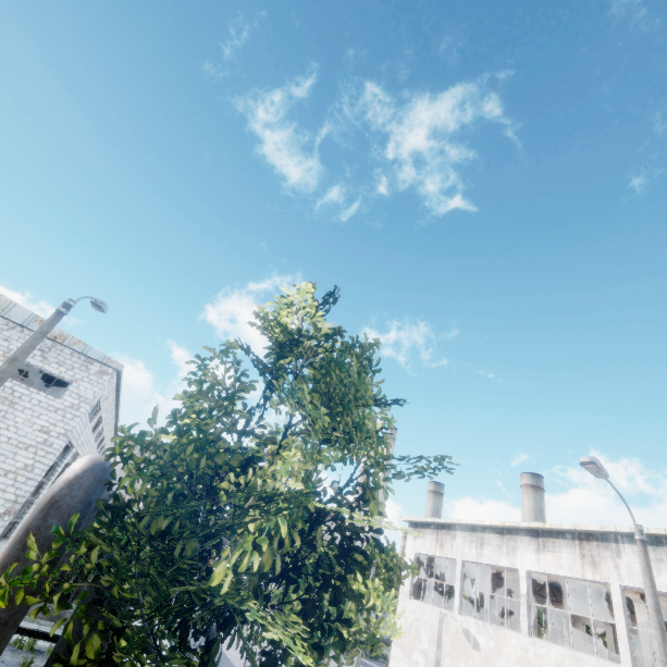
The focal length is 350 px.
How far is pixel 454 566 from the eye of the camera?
2579 cm

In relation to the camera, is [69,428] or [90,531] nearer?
[90,531]

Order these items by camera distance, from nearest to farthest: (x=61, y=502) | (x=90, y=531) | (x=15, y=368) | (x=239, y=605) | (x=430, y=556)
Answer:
(x=239, y=605) < (x=90, y=531) < (x=61, y=502) < (x=15, y=368) < (x=430, y=556)

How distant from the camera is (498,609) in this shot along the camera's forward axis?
1034 inches

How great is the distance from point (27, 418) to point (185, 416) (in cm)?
2017

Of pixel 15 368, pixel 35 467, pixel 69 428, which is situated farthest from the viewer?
pixel 69 428

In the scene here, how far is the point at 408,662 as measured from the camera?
66.2 ft

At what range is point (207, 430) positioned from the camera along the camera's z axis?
3385mm

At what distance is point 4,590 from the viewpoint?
2592 millimetres

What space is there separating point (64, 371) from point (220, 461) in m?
20.6

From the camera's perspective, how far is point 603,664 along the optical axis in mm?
13525

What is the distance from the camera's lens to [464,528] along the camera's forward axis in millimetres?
21576

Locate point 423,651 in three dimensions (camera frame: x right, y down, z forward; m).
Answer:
(5.09, 18.08, 19.77)

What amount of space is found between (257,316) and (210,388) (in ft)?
4.46

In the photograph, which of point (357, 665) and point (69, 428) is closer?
point (69, 428)

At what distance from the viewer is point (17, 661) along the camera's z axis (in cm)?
1097

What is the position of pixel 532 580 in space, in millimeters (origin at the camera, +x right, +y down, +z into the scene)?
(16461, 20542, 29013)

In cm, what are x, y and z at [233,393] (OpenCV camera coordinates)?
(-126, 76, 434)

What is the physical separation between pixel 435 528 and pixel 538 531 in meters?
7.18

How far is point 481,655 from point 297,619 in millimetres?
20367

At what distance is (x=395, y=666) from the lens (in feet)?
68.1

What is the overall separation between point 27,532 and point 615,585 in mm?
20021

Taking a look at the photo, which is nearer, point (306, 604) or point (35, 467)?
point (306, 604)
